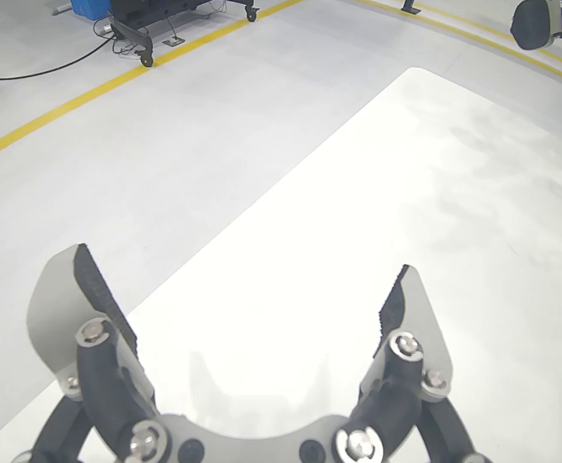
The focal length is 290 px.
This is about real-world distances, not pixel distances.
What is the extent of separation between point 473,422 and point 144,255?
3.263 ft

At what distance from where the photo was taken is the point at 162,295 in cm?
27.8

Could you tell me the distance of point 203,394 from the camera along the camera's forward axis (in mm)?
229

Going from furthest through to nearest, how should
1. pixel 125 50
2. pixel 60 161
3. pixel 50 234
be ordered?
pixel 125 50 → pixel 60 161 → pixel 50 234

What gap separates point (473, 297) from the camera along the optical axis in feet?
1.078

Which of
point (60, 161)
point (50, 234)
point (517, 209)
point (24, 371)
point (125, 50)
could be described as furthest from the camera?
point (125, 50)

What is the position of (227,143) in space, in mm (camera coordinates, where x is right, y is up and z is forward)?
(-254, 420, 1371)

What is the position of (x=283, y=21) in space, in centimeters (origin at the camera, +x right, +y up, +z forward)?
(2.0, 161.4, 225.5)

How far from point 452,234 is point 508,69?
2.531m

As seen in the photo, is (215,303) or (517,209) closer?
(215,303)

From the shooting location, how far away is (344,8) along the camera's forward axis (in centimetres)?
252.0

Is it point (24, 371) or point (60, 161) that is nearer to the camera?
point (24, 371)

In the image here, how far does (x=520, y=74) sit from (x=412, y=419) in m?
2.886

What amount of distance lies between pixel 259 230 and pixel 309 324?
0.125m

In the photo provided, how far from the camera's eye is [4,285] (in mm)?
857

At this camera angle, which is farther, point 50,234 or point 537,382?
point 50,234

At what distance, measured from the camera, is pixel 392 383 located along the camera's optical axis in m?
0.075

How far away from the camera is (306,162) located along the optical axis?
1.390 feet

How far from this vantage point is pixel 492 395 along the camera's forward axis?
0.267 metres

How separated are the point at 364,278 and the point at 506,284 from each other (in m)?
0.177

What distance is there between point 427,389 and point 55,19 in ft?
10.758

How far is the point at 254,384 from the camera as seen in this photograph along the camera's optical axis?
0.240 metres

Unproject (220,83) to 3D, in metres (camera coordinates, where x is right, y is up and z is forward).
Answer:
(-0.350, 0.862, 1.674)
